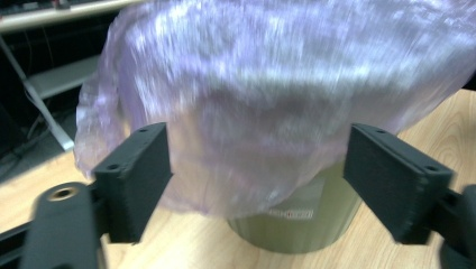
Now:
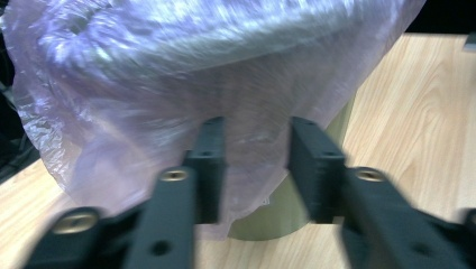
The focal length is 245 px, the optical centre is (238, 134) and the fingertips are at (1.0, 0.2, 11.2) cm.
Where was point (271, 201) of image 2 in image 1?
[313, 215]
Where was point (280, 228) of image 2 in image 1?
[310, 243]
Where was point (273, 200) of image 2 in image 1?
[315, 214]
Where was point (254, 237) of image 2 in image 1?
[283, 249]
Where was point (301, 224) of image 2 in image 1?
[328, 243]
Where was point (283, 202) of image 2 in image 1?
[321, 219]
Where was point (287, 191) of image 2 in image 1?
[329, 208]
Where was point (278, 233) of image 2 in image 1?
[307, 248]
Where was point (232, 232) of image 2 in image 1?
[259, 240]
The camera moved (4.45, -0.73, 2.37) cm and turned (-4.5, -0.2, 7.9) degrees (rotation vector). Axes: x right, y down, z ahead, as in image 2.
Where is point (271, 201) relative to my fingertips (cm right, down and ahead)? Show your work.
In image 1: (313, 215)
Lens distortion: small
Without the rotation = (313, 215) rotated by (4.5, 0.2, -7.9) degrees = (321, 183)
Disparity in x = 321 − 271 = 50 px
Pixels from centre = 321 − 238 = 83 px
Depth = (focal length × move right − pixels from centre × move ahead) / disparity = (245 × 4.45 − 83 × 2.37) / 50 = (1090.25 − 196.71) / 50 = 893.54 / 50 = 17.9 cm
Right of the camera = (x − centre x) × depth / focal length = (271 − 238) × 17.9 / 245 = 2.4 cm
Down from the camera = (y − centre y) × depth / focal length = (201 − 134) × 17.9 / 245 = 4.9 cm
Offset = (right, down, depth) − fingertips = (2.4, 4.9, 17.9) − (1.0, 0.2, 11.2) = (1.4, 4.7, 6.7) cm
Between the fingers? no
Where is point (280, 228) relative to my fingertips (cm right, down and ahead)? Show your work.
In image 1: (310, 243)
Lens distortion: small
Without the rotation = (310, 243) rotated by (4.5, 0.2, -7.9) degrees = (321, 210)
Disparity in x = 321 − 280 = 41 px
Pixels from centre = 321 − 238 = 83 px
Depth = (focal length × move right − pixels from centre × move ahead) / disparity = (245 × 4.45 − 83 × 2.37) / 41 = (1090.25 − 196.71) / 41 = 893.54 / 41 = 21.8 cm
Right of the camera = (x − centre x) × depth / focal length = (280 − 238) × 21.8 / 245 = 3.7 cm
Down from the camera = (y − centre y) × depth / focal length = (228 − 134) × 21.8 / 245 = 8.4 cm
Offset = (right, down, depth) − fingertips = (3.7, 8.4, 21.8) − (1.0, 0.2, 11.2) = (2.7, 8.2, 10.6) cm
Between the fingers? no
